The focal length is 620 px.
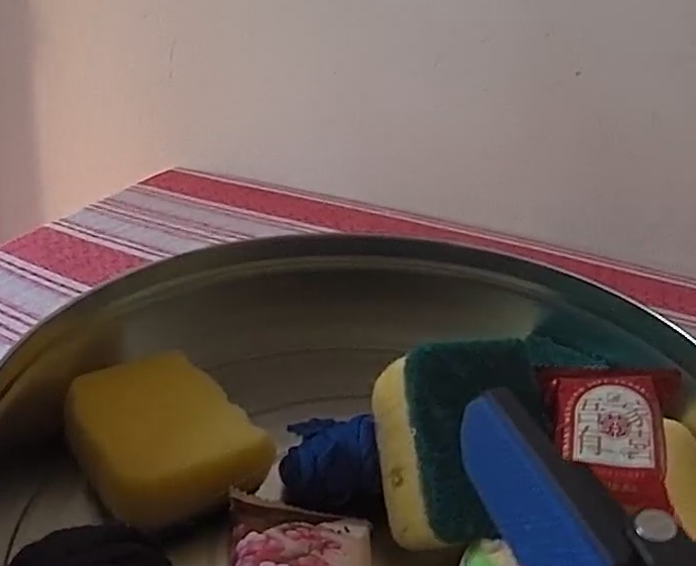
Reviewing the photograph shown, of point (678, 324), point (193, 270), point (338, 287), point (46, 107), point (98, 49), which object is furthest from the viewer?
point (46, 107)

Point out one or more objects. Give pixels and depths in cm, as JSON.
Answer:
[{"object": "blue yarn ball", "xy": [330, 458], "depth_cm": 20.7}, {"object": "round metal tin", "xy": [42, 377], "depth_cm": 19.9}, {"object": "yellow sponge", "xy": [168, 433], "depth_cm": 20.2}, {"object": "green-and-yellow scouring sponge", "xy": [436, 438], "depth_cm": 18.6}, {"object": "red packet", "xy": [612, 433], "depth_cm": 18.4}]

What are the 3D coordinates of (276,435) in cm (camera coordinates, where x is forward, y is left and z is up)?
(25.0, 2.8, -6.3)

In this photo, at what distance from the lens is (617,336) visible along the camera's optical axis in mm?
258

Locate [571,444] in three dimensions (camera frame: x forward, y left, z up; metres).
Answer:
(0.183, -0.072, -0.051)

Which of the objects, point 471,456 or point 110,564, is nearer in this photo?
point 471,456

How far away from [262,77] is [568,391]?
415 mm

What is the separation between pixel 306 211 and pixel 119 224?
0.153 m

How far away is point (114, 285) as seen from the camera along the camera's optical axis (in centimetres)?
23.0

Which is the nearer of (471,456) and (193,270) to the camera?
(471,456)

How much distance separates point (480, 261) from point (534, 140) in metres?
0.224

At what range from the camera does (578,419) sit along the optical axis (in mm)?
191

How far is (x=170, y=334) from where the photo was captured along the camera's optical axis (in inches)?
10.12

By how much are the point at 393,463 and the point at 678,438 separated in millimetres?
118

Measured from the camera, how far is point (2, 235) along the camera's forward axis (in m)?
0.727

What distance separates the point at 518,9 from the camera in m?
0.429

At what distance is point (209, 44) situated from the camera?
525 millimetres

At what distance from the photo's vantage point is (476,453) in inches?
4.34
